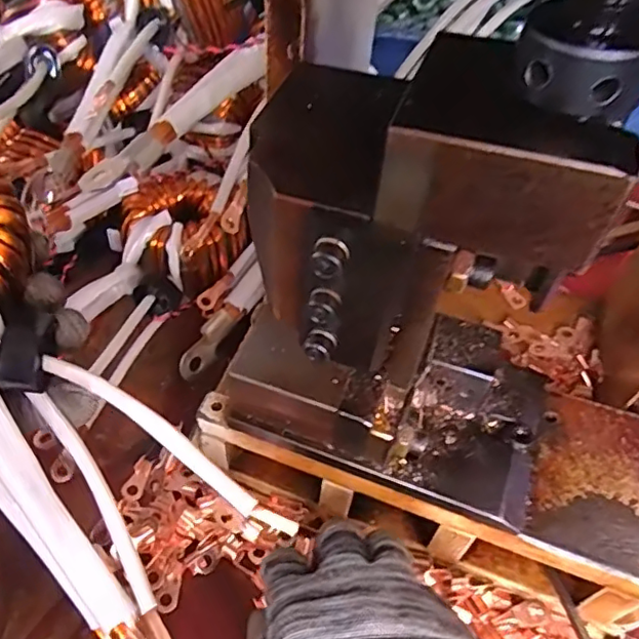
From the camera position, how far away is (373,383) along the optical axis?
0.249 metres

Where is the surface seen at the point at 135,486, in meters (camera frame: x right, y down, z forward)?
(-0.103, 0.094, 0.311)

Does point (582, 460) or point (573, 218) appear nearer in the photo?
point (573, 218)

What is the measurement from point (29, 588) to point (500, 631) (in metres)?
0.229

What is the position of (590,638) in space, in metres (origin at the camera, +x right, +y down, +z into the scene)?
(0.119, 0.144, 0.279)

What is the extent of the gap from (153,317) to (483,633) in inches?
9.49

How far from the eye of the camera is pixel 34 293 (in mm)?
208

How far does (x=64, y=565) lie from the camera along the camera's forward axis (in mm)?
200

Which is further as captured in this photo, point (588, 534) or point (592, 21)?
point (588, 534)

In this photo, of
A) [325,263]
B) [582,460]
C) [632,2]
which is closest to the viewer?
[632,2]

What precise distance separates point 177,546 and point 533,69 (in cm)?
25.7

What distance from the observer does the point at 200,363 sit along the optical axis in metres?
0.361

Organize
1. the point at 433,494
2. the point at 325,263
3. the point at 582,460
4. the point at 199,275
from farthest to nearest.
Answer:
1. the point at 199,275
2. the point at 582,460
3. the point at 433,494
4. the point at 325,263

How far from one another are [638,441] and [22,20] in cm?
44.2

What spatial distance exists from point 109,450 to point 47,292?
0.152 meters

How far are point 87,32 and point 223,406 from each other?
0.302 m

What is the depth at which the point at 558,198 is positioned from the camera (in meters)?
0.144

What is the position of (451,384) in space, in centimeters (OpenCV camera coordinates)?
(5.6, 2.9, 26.7)

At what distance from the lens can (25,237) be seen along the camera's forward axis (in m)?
0.199

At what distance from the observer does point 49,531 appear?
0.199 metres

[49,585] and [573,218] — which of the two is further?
[49,585]

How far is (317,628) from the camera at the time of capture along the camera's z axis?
0.203 metres

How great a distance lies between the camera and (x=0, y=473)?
0.195 metres
